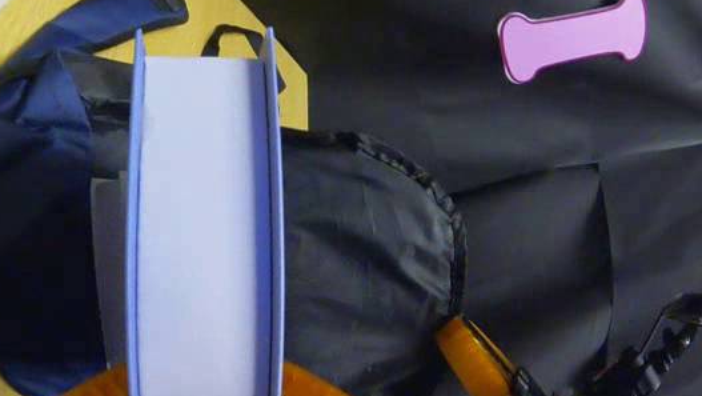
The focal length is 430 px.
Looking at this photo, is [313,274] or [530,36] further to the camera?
[530,36]

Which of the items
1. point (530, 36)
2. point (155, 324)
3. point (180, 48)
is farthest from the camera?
point (530, 36)

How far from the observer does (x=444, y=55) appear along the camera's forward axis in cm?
63.8

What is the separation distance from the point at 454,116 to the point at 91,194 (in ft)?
2.282

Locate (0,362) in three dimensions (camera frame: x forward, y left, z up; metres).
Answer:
(0.169, 0.198, -0.119)

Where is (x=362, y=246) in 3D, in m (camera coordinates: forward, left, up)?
(0.256, -0.008, -0.033)

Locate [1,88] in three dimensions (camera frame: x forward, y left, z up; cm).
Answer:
(17.6, 19.8, 7.5)

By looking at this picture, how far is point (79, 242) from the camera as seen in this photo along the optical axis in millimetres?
237

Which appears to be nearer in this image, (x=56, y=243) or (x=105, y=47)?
(x=56, y=243)

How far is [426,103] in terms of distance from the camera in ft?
2.551

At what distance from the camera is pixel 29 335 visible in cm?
19.2

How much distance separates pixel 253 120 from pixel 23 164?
17.9cm

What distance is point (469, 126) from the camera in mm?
809

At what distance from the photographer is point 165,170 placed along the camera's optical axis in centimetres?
10.4

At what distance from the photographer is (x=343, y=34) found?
604 millimetres

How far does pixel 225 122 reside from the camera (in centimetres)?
11.2

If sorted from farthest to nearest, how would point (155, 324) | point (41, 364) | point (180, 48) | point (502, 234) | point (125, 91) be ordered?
point (502, 234) → point (180, 48) → point (125, 91) → point (41, 364) → point (155, 324)

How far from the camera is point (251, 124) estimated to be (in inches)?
4.47

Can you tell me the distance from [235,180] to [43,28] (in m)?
0.265

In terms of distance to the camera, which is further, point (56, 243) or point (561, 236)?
point (561, 236)

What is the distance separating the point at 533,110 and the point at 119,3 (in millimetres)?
726

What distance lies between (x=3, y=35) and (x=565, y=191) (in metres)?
1.007

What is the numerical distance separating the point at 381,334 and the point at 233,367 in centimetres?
18.3
